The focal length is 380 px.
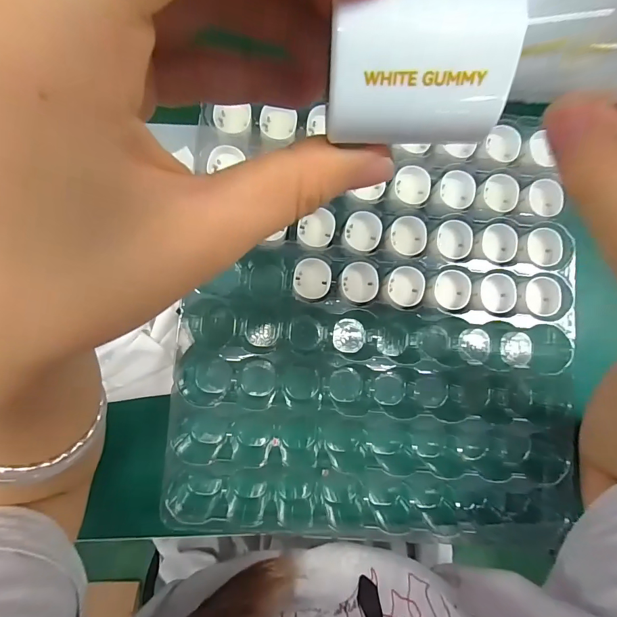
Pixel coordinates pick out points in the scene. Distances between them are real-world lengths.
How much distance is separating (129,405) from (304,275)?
172 mm

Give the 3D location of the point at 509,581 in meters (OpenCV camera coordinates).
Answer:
(0.128, 0.174, 0.241)

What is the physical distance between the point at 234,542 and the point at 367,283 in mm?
300

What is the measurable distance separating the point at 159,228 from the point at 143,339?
0.24 m

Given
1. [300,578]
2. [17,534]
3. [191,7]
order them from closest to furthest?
1. [191,7]
2. [17,534]
3. [300,578]

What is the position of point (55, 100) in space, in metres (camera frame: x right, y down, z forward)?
(-0.036, -0.030, 0.054)

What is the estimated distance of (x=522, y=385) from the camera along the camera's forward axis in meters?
0.33

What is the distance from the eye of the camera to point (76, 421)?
180 millimetres

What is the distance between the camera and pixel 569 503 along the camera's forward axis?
28.5 cm

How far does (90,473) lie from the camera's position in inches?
9.96

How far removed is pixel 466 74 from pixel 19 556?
0.867 feet

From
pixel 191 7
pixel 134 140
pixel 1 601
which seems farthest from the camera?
pixel 1 601

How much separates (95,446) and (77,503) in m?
0.04

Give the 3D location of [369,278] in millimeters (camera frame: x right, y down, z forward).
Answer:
(49, -24, 301)

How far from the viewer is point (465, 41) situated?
7.2cm

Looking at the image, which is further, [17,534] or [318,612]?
[318,612]

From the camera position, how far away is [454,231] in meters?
0.31

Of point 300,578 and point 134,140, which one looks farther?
point 300,578

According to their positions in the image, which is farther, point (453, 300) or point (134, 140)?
point (453, 300)

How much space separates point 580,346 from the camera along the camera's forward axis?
0.928ft

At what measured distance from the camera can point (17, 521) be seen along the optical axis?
0.645 ft

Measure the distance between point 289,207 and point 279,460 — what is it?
26.6 centimetres

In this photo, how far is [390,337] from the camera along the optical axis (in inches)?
12.94
